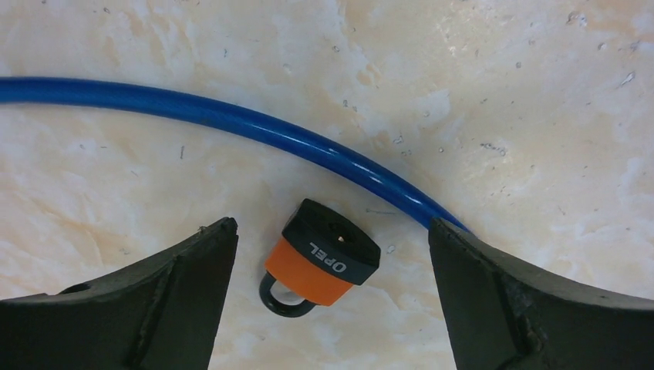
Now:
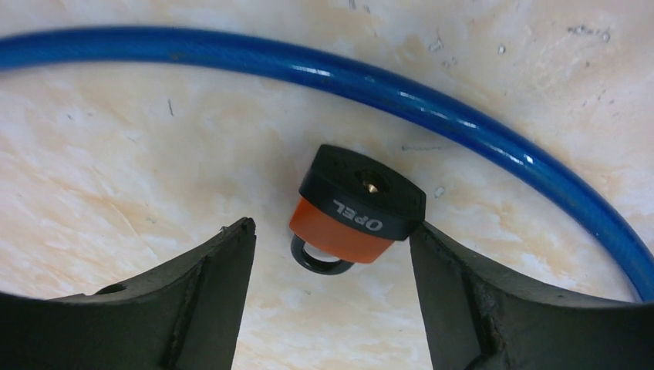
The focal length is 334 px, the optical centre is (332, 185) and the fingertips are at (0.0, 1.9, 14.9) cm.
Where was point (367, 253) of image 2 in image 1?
[328, 295]
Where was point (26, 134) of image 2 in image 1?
[26, 155]
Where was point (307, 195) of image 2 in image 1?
[288, 236]
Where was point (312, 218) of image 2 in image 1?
[288, 257]
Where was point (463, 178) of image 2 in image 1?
[409, 240]
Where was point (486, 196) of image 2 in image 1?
[425, 257]
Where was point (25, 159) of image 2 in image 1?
[12, 178]
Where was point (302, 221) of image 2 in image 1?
[278, 259]
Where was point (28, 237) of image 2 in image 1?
out of view
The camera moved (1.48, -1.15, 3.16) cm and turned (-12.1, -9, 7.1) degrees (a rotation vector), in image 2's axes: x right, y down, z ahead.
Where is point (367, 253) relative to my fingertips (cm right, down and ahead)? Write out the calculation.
Same point in image 1: (328, 295)
Lens distortion: small
Without the rotation = (328, 295) rotated by (12.1, 9, -7.1) degrees = (389, 218)
Parallax in y = 218 − 253 = -35 px
Pixels from centre = 218 − 185 = 33 px
Depth = (focal length × move down − pixels from centre × move ahead) / parallax = (334 × (-1.15) − 33 × 3.16) / (-35) = (-384.1 − 104.28) / (-35) = -488.38 / (-35) = 14.0 cm
Right of the camera = (x − centre x) × depth / focal length = (367 − 332) × 14.0 / 334 = 1.5 cm
Down from the camera = (y − centre y) × depth / focal length = (253 − 185) × 14.0 / 334 = 2.9 cm
From the fingertips = (right, down, depth) − fingertips = (1.5, 2.9, 14.0) − (0.0, 1.9, 14.9) = (1.5, 1.0, -0.9) cm
Between the fingers? yes
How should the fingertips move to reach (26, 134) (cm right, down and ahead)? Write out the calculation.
Same point in image 1: (26, 155)
Lens distortion: small
Without the rotation = (26, 155) rotated by (12.1, 9, -7.1) degrees = (99, 122)
Parallax in x = 99 − 26 = 73 px
Pixels from centre = 99 − 332 = -233 px
Depth = (focal length × move right − pixels from centre × move ahead) / parallax = (334 × 1.48 − (-233) × 3.16) / 73 = (494.32 − (-736.28)) / 73 = 1230.6 / 73 = 16.9 cm
Right of the camera ≈ -15.7 cm
Down from the camera ≈ -2.6 cm
From the fingertips = (right, down, depth) − fingertips = (-15.7, -2.6, 16.9) − (0.0, 1.9, 14.9) = (-15.7, -4.5, 2.0) cm
Between the fingers? no
